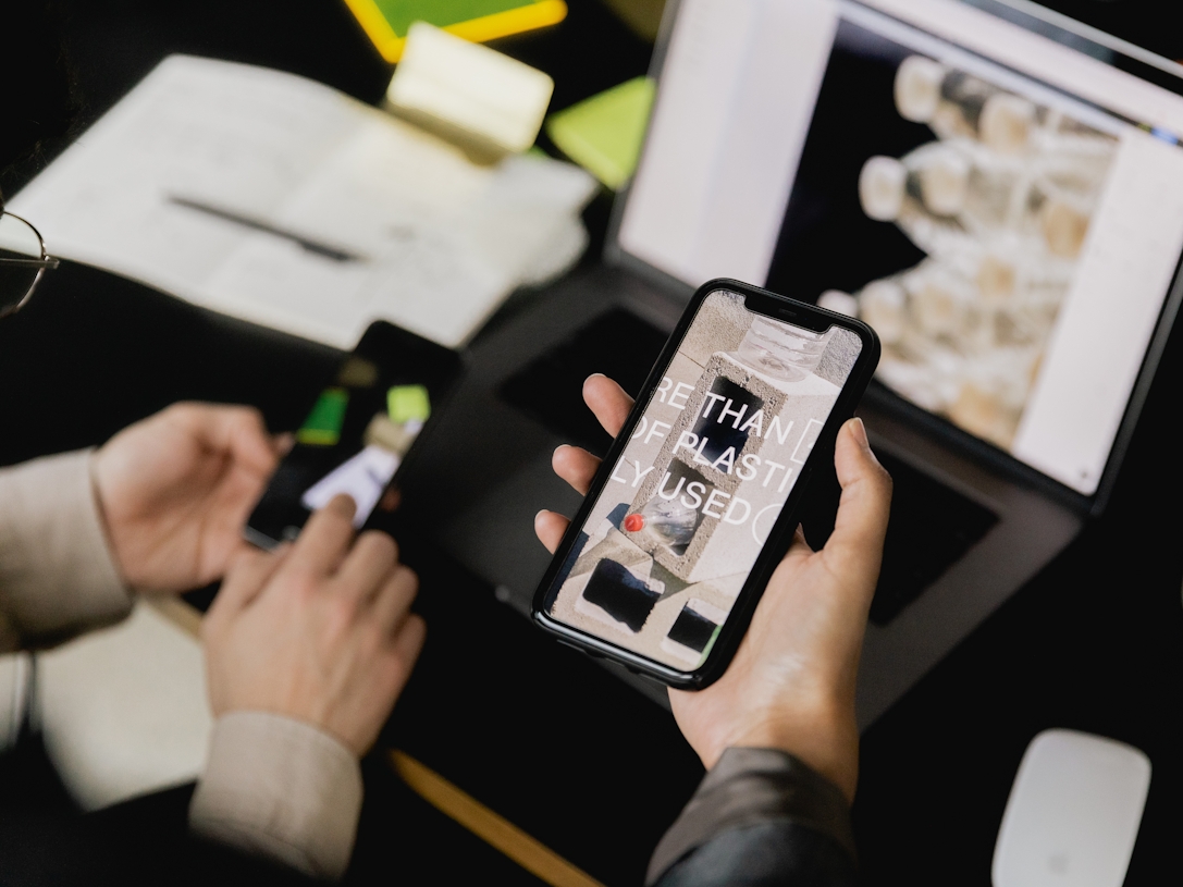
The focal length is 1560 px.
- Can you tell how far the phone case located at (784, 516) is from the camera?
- approx. 555 millimeters
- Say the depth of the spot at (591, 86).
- approx. 892 millimeters
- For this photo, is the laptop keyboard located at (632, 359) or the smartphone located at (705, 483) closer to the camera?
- the smartphone
